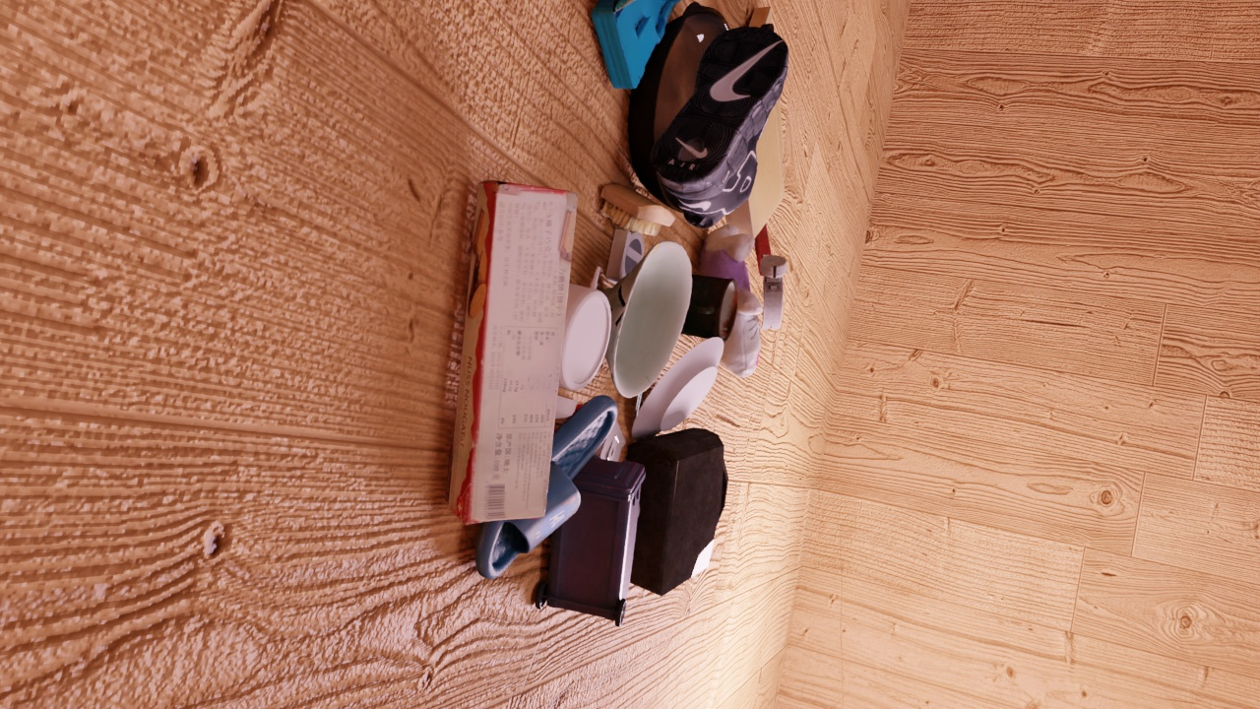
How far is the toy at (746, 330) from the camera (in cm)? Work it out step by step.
Opposite edges: (721, 227), (744, 377)
Physical size ≈ 22.0 cm
Apparent size = sqrt((744 - 721)^2 + (377 - 227)^2) = 152 px
Focal length ≈ 900 px
Distance = focal length * physical size / apparent size = 900 * 22.0 / 152 = 130.3 cm
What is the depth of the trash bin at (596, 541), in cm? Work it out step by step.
Opposite edges: (612, 461), (577, 612)
Physical size ≈ 16.6 cm
Apparent size = sqrt((612 - 577)^2 + (612 - 461)^2) = 155 px
Distance = focal length * physical size / apparent size = 900 * 16.6 / 155 = 96.4 cm
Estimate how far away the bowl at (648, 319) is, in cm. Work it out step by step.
Opposite edges: (675, 242), (626, 398)
Physical size ≈ 17.7 cm
Apparent size = sqrt((675 - 626)^2 + (398 - 242)^2) = 164 px
Distance = focal length * physical size / apparent size = 900 * 17.7 / 164 = 97.1 cm
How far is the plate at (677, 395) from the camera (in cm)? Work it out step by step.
Opposite edges: (724, 341), (636, 439)
Physical size ≈ 17.0 cm
Apparent size = sqrt((724 - 636)^2 + (439 - 341)^2) = 132 px
Distance = focal length * physical size / apparent size = 900 * 17.0 / 132 = 115.9 cm
